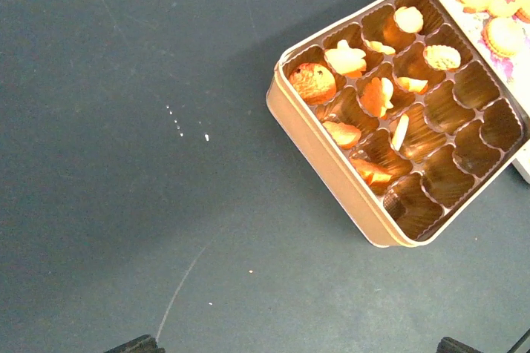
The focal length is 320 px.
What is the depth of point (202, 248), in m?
0.252
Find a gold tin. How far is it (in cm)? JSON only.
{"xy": [470, 124], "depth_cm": 28.5}
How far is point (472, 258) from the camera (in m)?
0.308
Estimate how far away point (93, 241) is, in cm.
23.5
